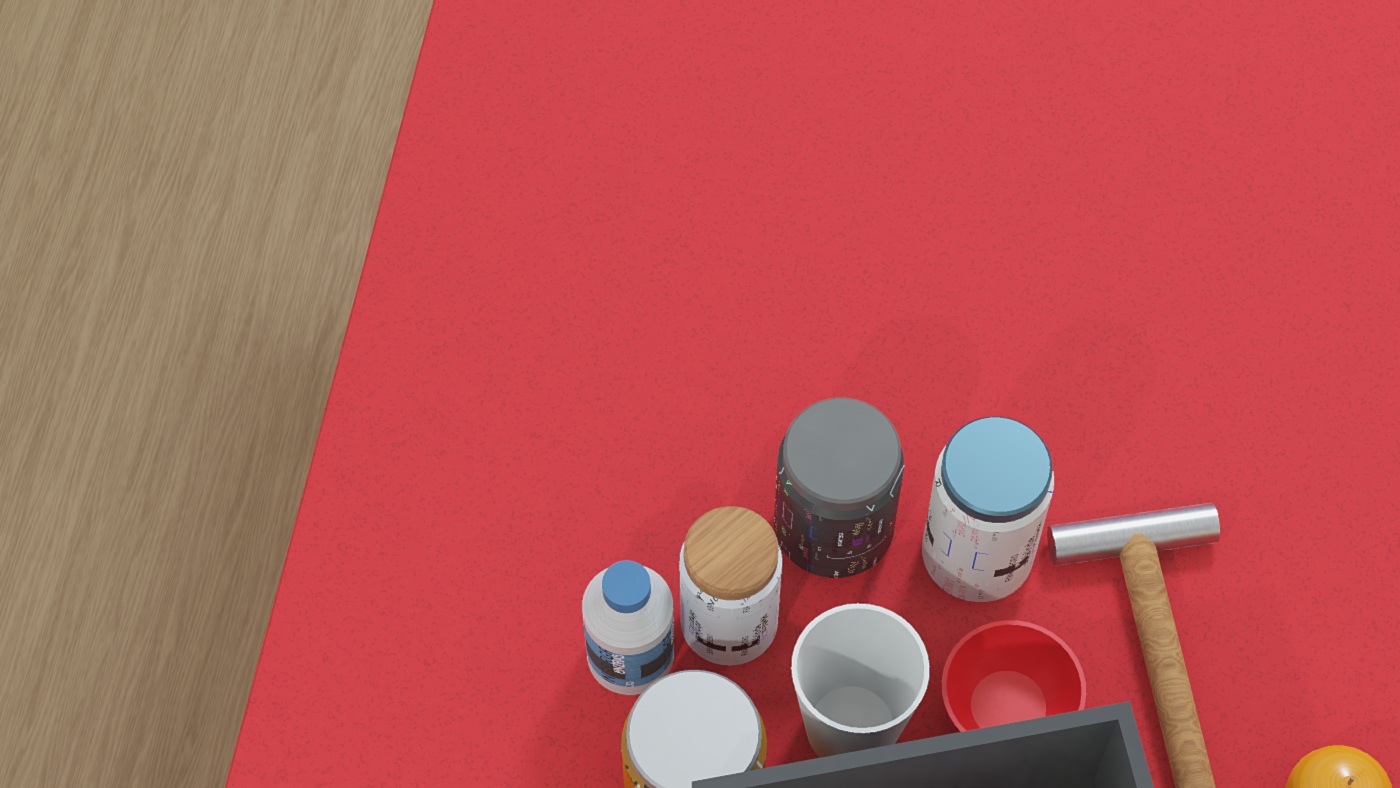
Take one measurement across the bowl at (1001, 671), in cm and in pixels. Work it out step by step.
Real size: about 8.8 cm
Edges: (942, 683), (1076, 658)
Apparent size = sqrt((1076 - 942)^2 + (683 - 658)^2) = 136 px
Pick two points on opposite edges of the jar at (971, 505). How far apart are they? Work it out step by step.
Real size: about 7.2 cm
Edges: (930, 498), (1044, 519)
Apparent size = sqrt((1044 - 930)^2 + (519 - 498)^2) = 116 px
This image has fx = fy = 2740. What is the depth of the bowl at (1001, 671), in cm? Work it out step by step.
Distance = focal length * real size / apparent size = 2740 * 8.8 / 136 = 177.3 cm
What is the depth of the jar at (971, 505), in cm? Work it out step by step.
Distance = focal length * real size / apparent size = 2740 * 7.2 / 116 = 170.1 cm
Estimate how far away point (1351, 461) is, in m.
1.86
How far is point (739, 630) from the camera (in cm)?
173.0
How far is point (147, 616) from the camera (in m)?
2.62
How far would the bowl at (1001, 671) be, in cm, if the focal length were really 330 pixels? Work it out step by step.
Distance = focal length * real size / apparent size = 330 * 8.8 / 136 = 21.4 cm
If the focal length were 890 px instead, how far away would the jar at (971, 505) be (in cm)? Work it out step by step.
Distance = focal length * real size / apparent size = 890 * 7.2 / 116 = 55.2 cm
